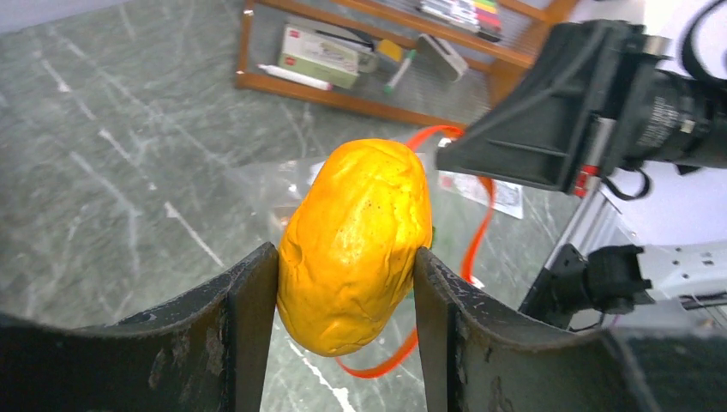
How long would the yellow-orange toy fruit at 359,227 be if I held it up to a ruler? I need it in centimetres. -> roughly 8.4 cm
